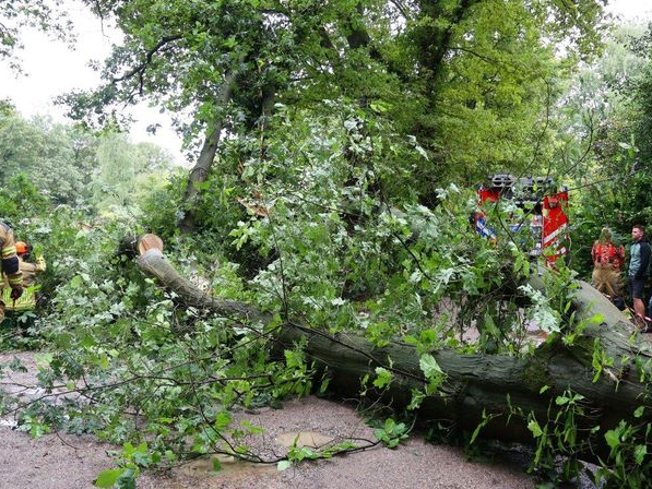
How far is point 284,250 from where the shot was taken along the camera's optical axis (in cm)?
442

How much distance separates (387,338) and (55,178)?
2037 inches

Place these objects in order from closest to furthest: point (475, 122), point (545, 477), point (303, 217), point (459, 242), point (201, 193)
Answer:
1. point (545, 477)
2. point (459, 242)
3. point (303, 217)
4. point (201, 193)
5. point (475, 122)

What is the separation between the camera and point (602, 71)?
3698 cm

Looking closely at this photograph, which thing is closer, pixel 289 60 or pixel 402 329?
pixel 402 329

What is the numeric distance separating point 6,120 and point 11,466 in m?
35.4

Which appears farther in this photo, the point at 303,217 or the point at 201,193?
the point at 201,193

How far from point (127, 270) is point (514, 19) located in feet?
34.8

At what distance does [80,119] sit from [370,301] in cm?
1108

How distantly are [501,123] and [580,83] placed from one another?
11386 millimetres

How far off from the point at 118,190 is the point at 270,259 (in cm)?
182

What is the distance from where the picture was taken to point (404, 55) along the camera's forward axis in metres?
13.8

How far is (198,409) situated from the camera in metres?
3.41

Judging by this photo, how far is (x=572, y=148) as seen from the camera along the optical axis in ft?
11.0

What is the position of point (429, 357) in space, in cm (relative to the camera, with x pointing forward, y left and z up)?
(309, -53, -58)

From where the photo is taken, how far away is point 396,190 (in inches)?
271

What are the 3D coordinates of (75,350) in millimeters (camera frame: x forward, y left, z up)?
(3659, 1582, -673)

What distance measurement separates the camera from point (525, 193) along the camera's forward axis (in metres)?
3.69

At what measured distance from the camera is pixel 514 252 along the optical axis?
3.29 m

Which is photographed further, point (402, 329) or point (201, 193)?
point (201, 193)

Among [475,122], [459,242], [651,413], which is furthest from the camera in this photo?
[475,122]

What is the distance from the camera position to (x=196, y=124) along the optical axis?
934 centimetres

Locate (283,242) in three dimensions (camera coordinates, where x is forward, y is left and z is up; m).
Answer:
(4.40, 0.32, 0.01)
